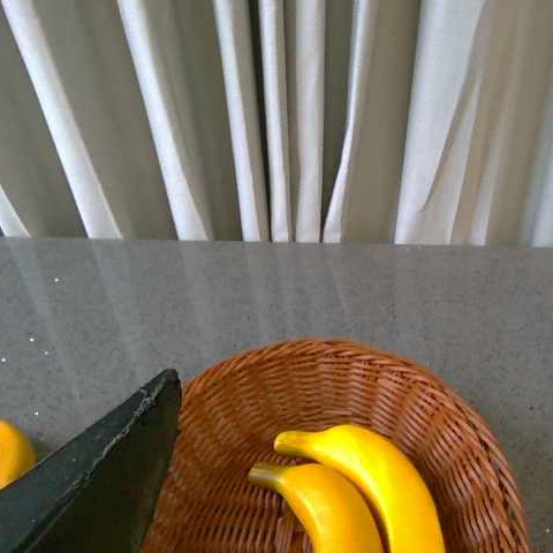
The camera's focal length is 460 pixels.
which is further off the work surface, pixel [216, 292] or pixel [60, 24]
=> pixel [60, 24]
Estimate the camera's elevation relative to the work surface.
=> 0.310 meters
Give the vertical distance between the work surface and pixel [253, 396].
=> 0.041 meters
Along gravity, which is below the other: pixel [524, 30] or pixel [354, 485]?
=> pixel [354, 485]
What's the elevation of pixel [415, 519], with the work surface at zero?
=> 0.061 meters
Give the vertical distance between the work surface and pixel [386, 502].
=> 0.057 meters
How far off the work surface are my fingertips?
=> 0.235 meters
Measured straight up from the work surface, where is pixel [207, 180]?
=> 0.082 meters
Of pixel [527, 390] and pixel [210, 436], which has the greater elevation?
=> pixel [210, 436]
